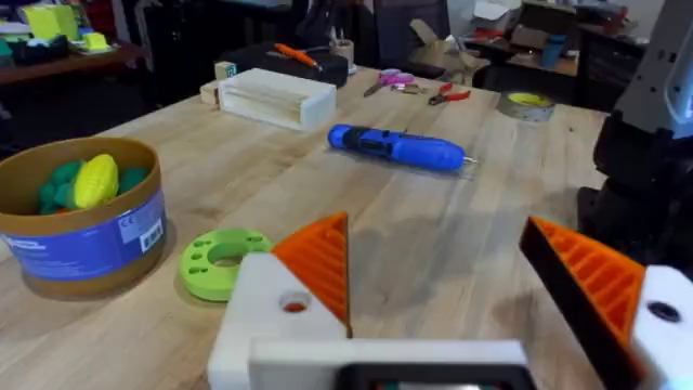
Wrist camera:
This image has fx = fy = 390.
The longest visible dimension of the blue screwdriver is 20.5 centimetres.
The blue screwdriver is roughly 4.3 centimetres across.
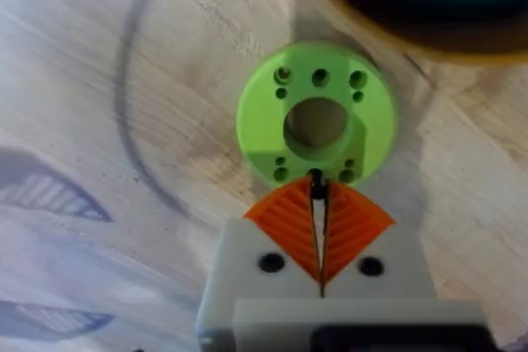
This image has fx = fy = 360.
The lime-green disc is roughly 8.4 centimetres across.
